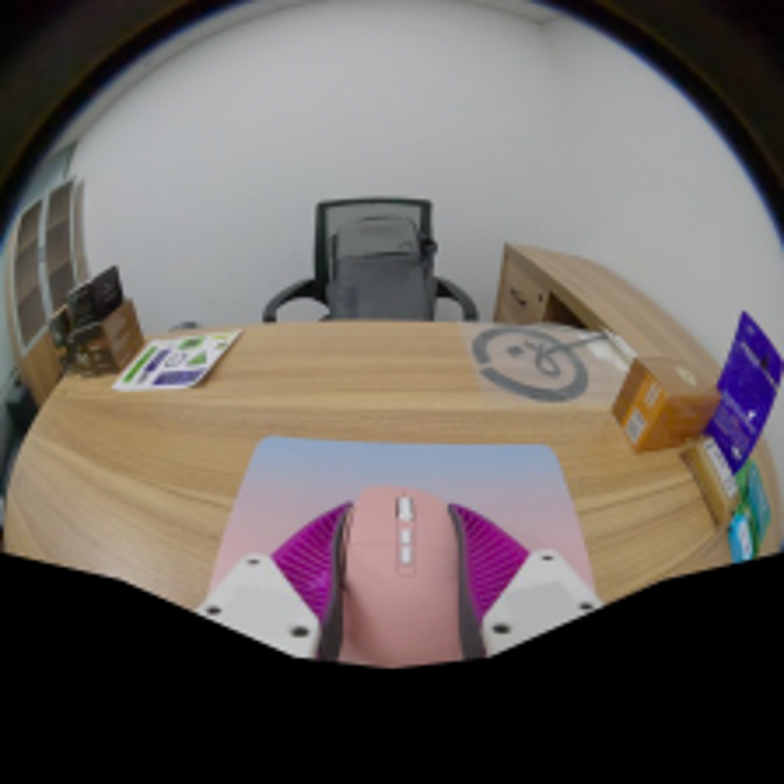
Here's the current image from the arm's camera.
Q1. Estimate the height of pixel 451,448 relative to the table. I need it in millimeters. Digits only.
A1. 0

